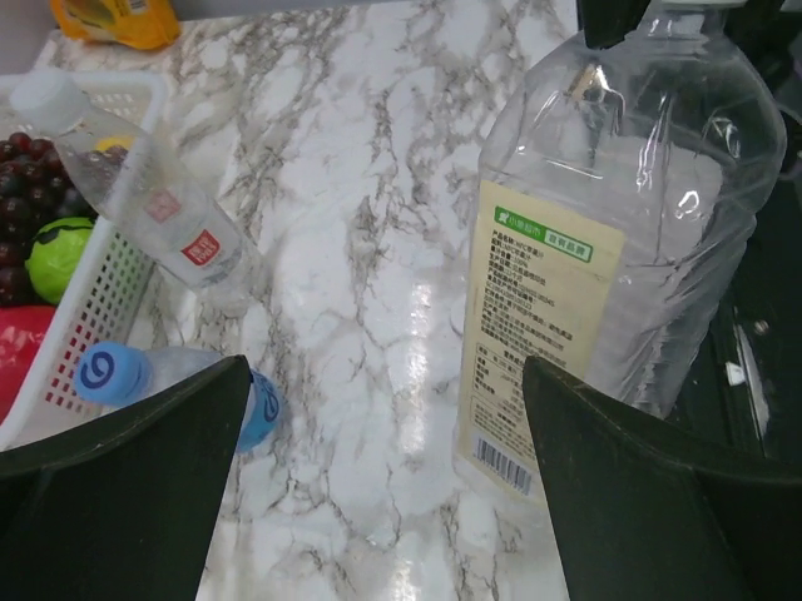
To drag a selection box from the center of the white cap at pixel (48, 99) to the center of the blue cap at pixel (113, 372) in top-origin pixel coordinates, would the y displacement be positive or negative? positive
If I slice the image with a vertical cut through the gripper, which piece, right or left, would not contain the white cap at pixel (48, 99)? right
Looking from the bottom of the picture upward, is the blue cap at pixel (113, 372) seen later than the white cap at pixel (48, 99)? no
